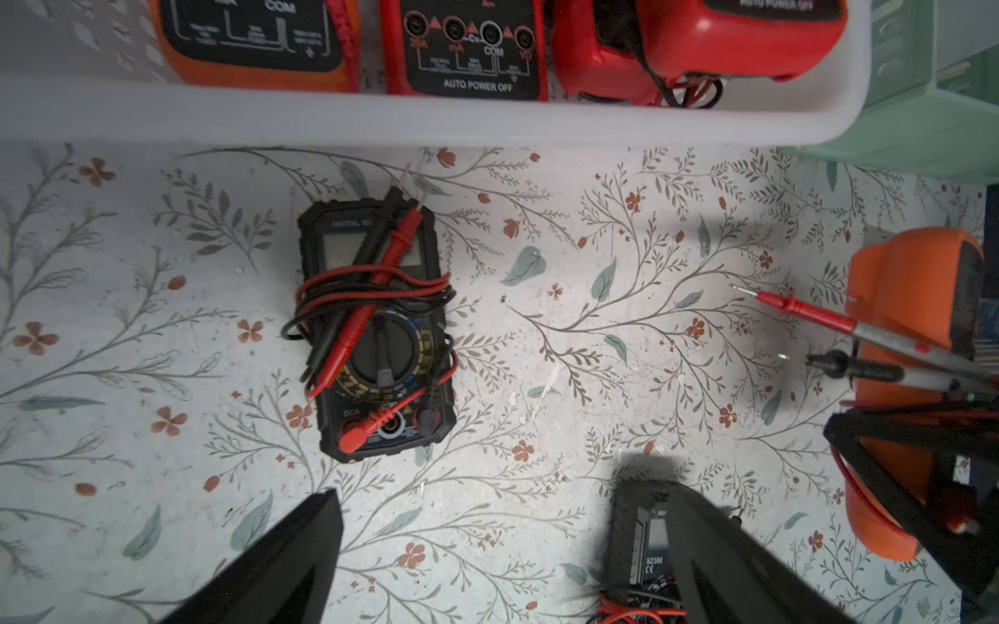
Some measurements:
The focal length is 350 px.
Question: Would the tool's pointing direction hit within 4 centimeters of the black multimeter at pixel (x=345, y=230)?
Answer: no

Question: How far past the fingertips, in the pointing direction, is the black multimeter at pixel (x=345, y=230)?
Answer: 10.7 centimeters

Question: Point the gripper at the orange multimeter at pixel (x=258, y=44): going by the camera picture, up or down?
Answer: up

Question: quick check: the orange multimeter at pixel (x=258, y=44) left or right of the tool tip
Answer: left

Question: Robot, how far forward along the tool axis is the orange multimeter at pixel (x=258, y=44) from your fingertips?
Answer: 11.3 centimeters

